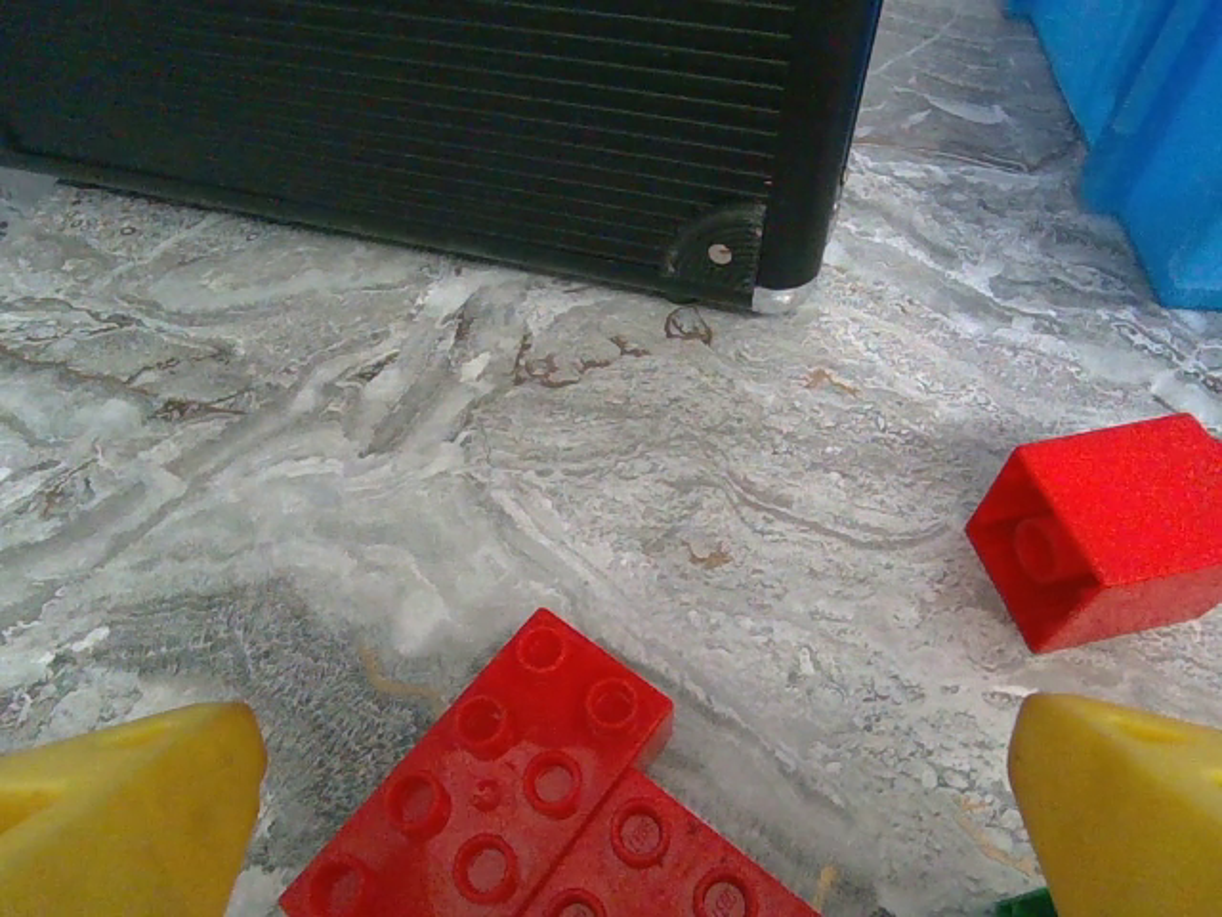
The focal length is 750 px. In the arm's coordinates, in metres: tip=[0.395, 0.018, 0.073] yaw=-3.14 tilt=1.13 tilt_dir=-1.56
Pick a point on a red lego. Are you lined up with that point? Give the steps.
Red lego: at (646, 858)
Spot straight below the gripper: (635, 816)
Offset right in the picture: about 0.002 m
Offset up in the picture: about -0.006 m
Picture right, in the arm's axes = (cos(yaw), sin(yaw)) = (cos(-3.14), sin(-3.14)) = (-1.000, -0.002)
Picture up, in the arm's axes = (-sin(yaw), cos(yaw)) = (0.002, -1.000)
Move = offset right * picture right + offset up * picture up = 0.002 * (-1.000, -0.002) + (-0.006) * (0.002, -1.000) = (-0.002, 0.006) m
Goal = tip + move = (0.395, 0.018) + (-0.002, 0.006) = (0.393, 0.024) m
Distance to move = sqrt((-0.002)^2 + 0.006^2) = 0.006 m
Lined up (within 0.02 m)? 0.006 < 0.02, so yes
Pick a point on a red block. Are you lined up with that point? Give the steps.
Red block: at (1096, 526)
Spot straight below the gripper: (635, 816)
Offset right in the picture: about 0.085 m
Offset up in the picture: about 0.046 m
Picture right, in the arm's axes = (cos(yaw), sin(yaw)) = (cos(-3.14), sin(-3.14)) = (-1.000, -0.002)
Picture up, in the arm's axes = (-sin(yaw), cos(yaw)) = (0.002, -1.000)
Move = offset right * picture right + offset up * picture up = 0.085 * (-1.000, -0.002) + 0.046 * (0.002, -1.000) = (-0.085, -0.046) m
Goal = tip + move = (0.395, 0.018) + (-0.085, -0.046) = (0.310, -0.028) m
Distance to move = sqrt((-0.085)^2 + (-0.046)^2) = 0.097 m
Lined up (within 0.02 m)? 0.097 >= 0.02, so no
